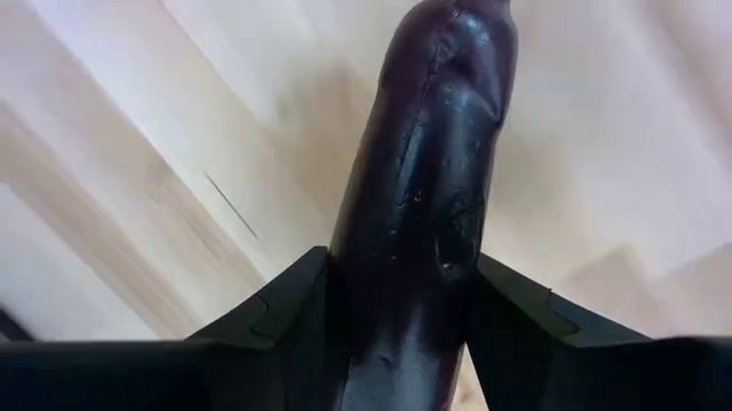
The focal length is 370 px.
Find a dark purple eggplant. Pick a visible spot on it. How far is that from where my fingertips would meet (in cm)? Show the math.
Where the fingertips would meet: at (401, 267), depth ≈ 10.9 cm
Dark purple eggplant: at (405, 246), depth ≈ 8.1 cm
Forward = object depth - fingertip depth = 8.1 - 10.9 = -2.8 cm
Right of the fingertips ≈ -0.2 cm
Down from the fingertips ≈ -0.9 cm
Straight-line distance = sqrt(forward^2 + right^2 + down^2) = sqrt((-2.8)^2 + (-0.2)^2 + (-0.9)^2) = 2.9 cm
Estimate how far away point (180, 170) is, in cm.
16.4
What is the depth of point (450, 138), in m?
0.08
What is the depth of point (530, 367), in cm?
6.6
